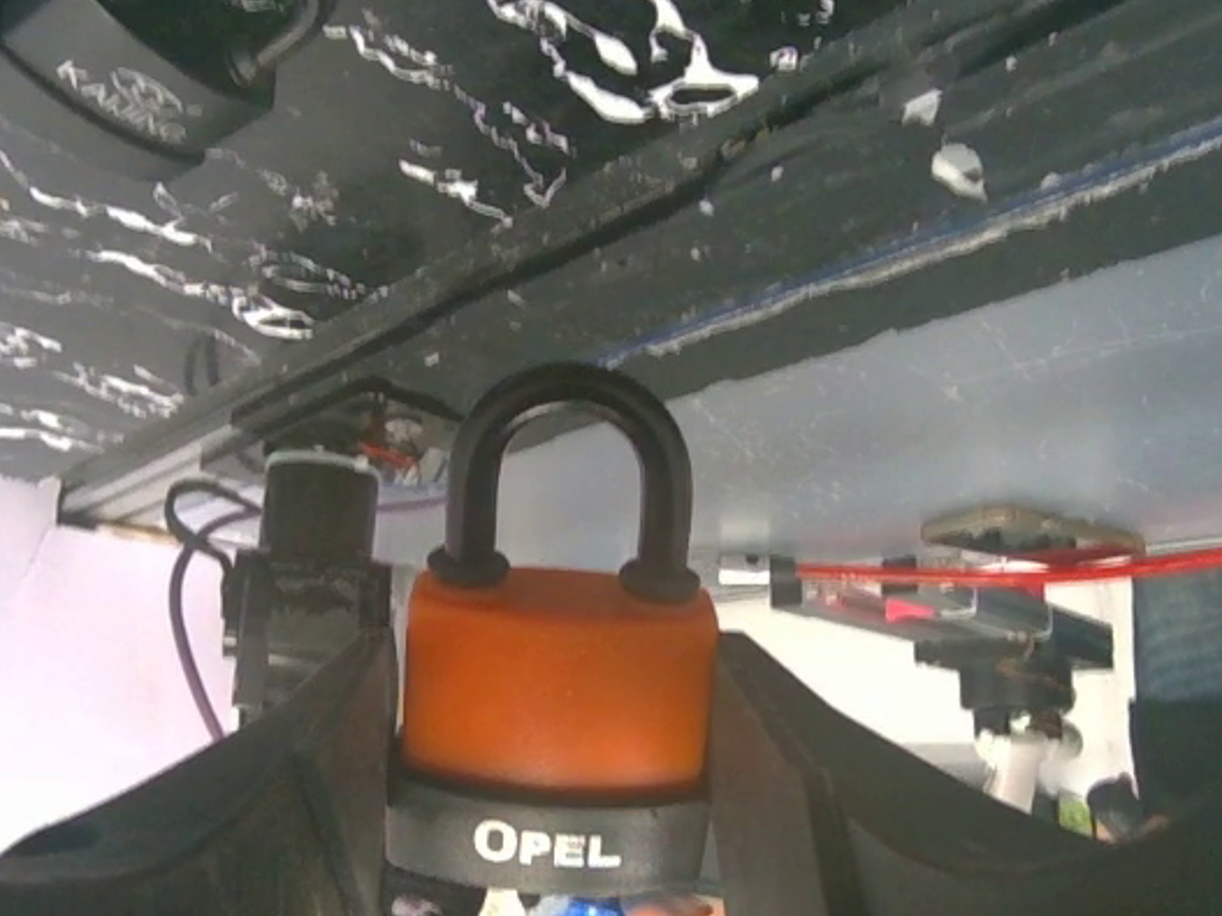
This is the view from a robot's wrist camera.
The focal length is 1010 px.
Does nudging the orange padlock at (557, 657) on its left side, as the camera sees it, move it farther or closer, relative to the black padlock at (114, 54)?
Farther

Pulling a string tight with the black padlock at (114, 54) as the anchor and the black shackle as the far end, which way does it stretch in the image, left or right?
Right

Judging sizes from this photo as if everything were the same distance away, would you underestimate or overestimate the size of the black padlock at (114, 54) relative to the orange padlock at (557, 657)?
Underestimate

